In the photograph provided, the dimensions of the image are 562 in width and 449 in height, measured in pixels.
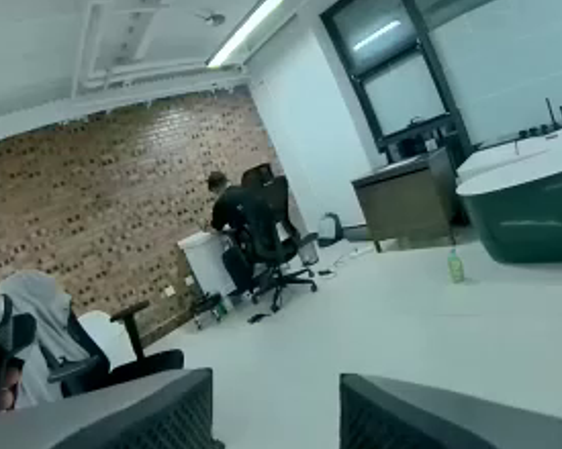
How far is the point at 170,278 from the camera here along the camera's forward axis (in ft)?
10.077

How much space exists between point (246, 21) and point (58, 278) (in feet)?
9.259

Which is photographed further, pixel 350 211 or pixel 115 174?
pixel 350 211

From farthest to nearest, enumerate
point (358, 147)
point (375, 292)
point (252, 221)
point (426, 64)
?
point (358, 147) → point (426, 64) → point (252, 221) → point (375, 292)

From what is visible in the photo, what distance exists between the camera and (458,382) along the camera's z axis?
1.045 m

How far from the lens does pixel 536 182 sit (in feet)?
4.223

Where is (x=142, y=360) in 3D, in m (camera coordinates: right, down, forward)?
(-0.705, 0.691, 1.418)

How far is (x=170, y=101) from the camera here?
3.314m

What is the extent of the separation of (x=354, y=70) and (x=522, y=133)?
5.919ft

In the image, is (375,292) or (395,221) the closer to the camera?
(375,292)

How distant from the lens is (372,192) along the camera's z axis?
261.0 centimetres

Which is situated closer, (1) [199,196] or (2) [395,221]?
(2) [395,221]

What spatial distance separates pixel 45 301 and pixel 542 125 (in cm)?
366.6

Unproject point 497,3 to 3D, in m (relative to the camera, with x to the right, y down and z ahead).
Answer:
(1.832, -1.879, 1.982)

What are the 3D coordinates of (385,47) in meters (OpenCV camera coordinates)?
(1.079, -1.830, 2.872)

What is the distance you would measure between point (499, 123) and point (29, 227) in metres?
4.327

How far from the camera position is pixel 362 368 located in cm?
140.0

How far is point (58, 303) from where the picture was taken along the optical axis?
1.278 meters

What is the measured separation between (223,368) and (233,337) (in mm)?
411

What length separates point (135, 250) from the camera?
288.7cm

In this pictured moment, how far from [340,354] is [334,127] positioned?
2496 millimetres

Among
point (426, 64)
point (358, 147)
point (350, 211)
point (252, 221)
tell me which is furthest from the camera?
point (350, 211)

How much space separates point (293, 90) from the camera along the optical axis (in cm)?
350.7
